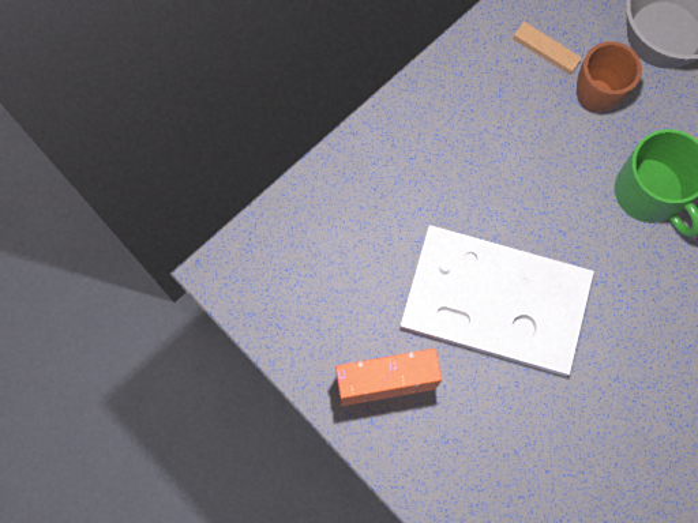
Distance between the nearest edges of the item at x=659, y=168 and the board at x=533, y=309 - 0.082 m
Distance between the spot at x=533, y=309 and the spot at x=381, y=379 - 0.195 m
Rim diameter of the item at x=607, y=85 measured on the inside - 0.054 m
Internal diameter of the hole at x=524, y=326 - 0.027 m
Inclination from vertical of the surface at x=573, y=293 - 90°
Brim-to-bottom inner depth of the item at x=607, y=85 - 0.069 m
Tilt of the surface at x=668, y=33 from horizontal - 0°
